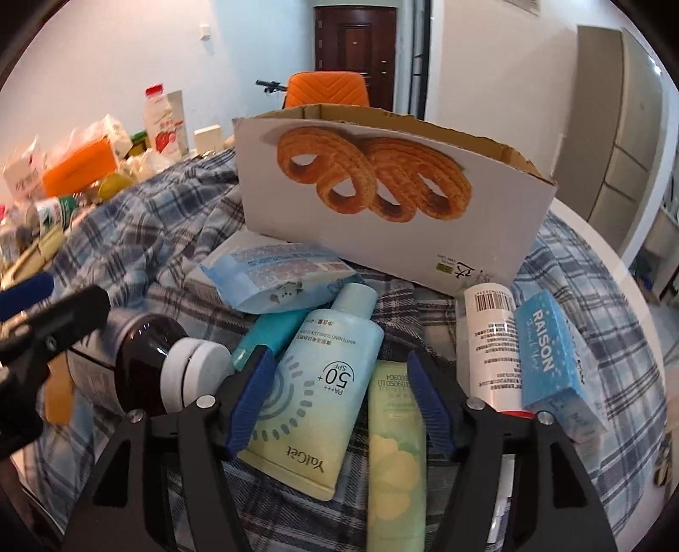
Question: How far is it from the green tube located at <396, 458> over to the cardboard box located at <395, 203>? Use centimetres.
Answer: 13.0

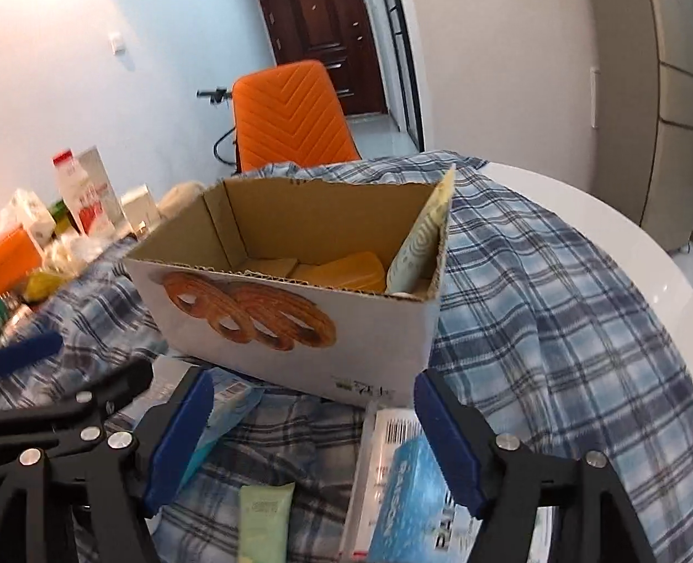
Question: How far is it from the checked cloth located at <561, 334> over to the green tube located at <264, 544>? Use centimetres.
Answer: 24.2

